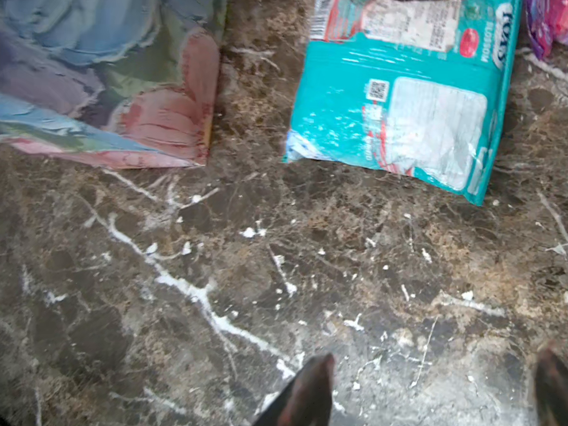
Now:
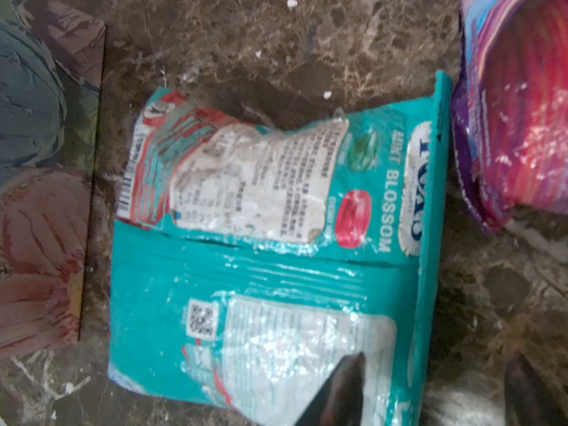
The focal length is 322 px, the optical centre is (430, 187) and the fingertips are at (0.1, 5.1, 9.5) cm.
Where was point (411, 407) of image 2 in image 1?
[489, 150]
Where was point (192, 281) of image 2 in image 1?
[371, 70]
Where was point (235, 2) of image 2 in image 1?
out of view
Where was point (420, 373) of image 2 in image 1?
[497, 132]
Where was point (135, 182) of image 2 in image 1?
[329, 18]
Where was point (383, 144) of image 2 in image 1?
[483, 10]
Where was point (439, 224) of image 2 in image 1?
[513, 53]
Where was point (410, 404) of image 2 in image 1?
[489, 148]
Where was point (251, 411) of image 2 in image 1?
[398, 146]
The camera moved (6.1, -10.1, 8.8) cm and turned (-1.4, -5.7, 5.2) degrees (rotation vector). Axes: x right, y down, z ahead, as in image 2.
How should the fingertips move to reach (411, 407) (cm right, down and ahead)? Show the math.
Same point in image 1: (489, 150)
Lens distortion: small
Without the rotation = (489, 150) rotated by (1.4, 5.7, -5.2) degrees = (519, 134)
Shift in y = 134 − 407 = -273 px
Pixels from centre = 134 − 187 = -53 px
Depth = (focal length × move down − pixels from centre × move ahead) ÷ shift = (322 × (-10.1) − (-53) × 8.8) ÷ (-273) = (-3252.2 − (-466.4)) ÷ (-273) = -2785.8 ÷ (-273) = 10.2 cm
Right of the camera ≈ -0.6 cm
Down from the camera ≈ 6.5 cm
From the fingertips = (right, down, depth) − fingertips = (-0.6, 6.5, 10.2) − (0.1, 5.1, 9.5) = (-0.7, 1.4, 0.7) cm
Would closing now pinch that exact spot? maybe
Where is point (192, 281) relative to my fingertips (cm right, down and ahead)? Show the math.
Same point in image 1: (371, 70)
Lens distortion: small, but non-square pixels can throw off triangulation
Depth by eye ≈ 11.3 cm
Right of the camera ≈ -8.4 cm
Down from the camera ≈ 3.1 cm
From the fingertips = (right, down, depth) − fingertips = (-8.4, 3.1, 11.3) − (0.1, 5.1, 9.5) = (-8.5, -2.0, 1.8) cm
Would closing now pinch that exact spot? no
